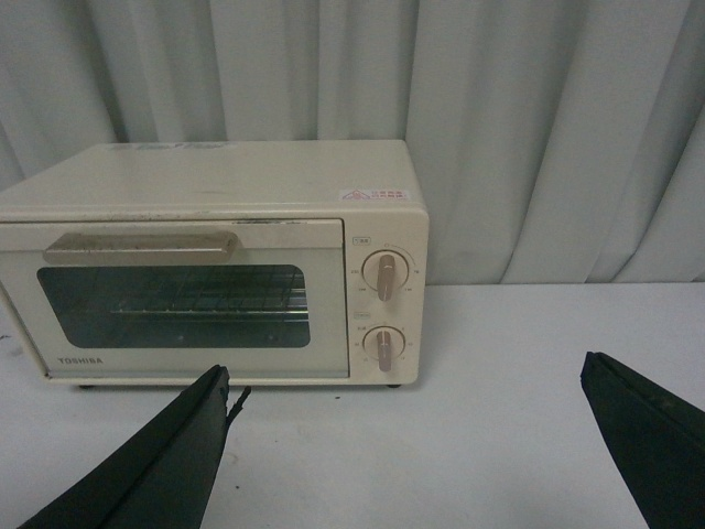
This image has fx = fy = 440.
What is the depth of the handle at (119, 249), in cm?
31.2
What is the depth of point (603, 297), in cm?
58.3
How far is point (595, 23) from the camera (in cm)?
40.6
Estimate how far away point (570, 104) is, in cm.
45.0
